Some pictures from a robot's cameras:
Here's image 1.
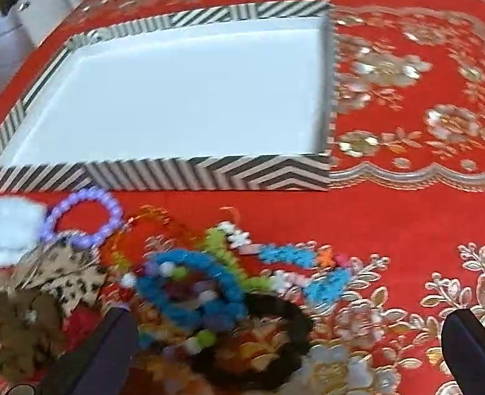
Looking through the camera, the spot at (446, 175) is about 24.5 cm away.
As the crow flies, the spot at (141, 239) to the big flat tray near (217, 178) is 6.8 cm.
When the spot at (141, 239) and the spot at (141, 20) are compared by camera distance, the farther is the spot at (141, 20).
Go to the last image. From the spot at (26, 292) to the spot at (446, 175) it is 30.4 cm.
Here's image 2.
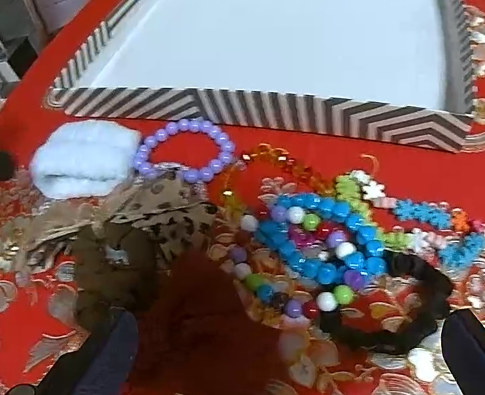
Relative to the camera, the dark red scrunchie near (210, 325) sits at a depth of 19.9 cm.
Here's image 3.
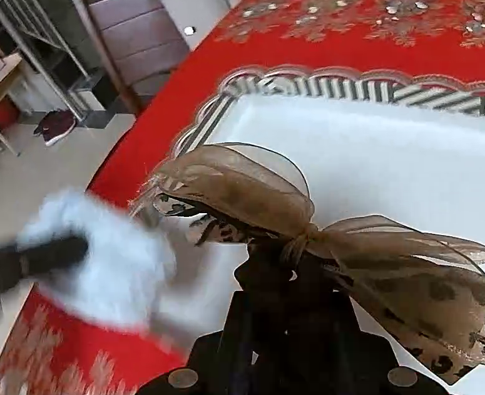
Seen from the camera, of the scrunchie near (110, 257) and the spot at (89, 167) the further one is the spot at (89, 167).
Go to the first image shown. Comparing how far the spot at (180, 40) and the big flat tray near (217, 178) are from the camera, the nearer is the big flat tray near (217, 178).
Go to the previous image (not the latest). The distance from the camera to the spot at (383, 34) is 29.6 cm.
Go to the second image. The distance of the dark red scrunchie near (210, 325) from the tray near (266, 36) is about 24.7 cm.
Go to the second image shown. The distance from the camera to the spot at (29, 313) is 23.0 cm.
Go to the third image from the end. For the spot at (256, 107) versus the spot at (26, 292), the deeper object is the spot at (256, 107).
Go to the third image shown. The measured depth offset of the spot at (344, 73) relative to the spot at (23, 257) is 19.8 cm.
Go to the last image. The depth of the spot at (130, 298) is 16.6 cm.
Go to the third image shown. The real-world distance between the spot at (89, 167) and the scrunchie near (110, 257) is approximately 181.6 cm.
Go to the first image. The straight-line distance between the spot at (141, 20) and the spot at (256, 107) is 20.5 cm.
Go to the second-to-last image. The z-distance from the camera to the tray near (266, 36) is 32.2 cm.
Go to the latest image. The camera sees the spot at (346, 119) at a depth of 30.2 cm.
